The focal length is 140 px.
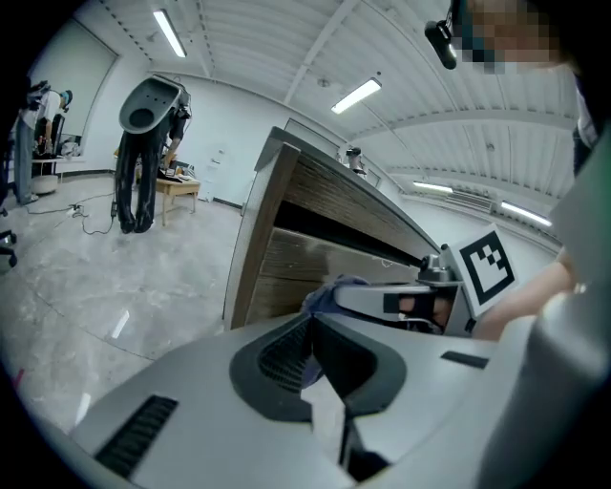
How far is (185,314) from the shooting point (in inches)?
21.90

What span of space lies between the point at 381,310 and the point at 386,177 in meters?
5.404

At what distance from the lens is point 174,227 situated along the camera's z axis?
1.233 m

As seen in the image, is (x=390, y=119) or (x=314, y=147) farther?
(x=390, y=119)

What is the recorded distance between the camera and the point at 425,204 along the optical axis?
159.74 inches

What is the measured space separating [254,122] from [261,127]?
0.190 meters

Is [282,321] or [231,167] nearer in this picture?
[282,321]

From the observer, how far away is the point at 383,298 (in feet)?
0.424

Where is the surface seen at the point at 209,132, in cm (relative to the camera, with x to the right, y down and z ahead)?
(-215.2, -242.9, 230.3)

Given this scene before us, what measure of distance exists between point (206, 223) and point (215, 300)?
1.426 metres

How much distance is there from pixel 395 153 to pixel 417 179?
1.071 metres

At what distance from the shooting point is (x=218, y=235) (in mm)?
1547

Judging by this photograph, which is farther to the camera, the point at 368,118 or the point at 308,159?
the point at 368,118

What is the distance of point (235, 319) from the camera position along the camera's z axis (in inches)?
6.90

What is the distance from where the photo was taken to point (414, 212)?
14.296 feet

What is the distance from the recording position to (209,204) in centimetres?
261.2

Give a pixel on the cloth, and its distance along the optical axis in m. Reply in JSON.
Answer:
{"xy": [329, 291], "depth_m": 0.171}

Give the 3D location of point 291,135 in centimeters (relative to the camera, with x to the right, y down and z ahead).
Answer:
(-1.6, -10.5, 12.0)
